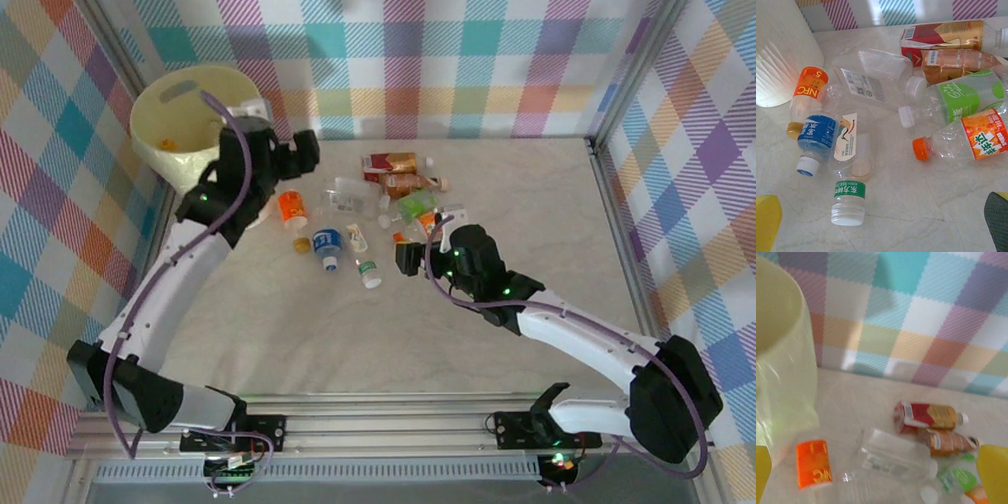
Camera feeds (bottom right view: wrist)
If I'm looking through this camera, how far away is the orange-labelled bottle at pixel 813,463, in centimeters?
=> Approx. 35.0 cm
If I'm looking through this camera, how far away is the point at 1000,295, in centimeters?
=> Approx. 42.3 cm
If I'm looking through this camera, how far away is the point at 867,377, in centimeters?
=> Approx. 58.6 cm
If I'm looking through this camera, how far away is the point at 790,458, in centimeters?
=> Approx. 39.9 cm
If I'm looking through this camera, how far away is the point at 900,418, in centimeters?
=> Approx. 47.4 cm
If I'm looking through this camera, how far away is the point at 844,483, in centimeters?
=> Approx. 39.6 cm
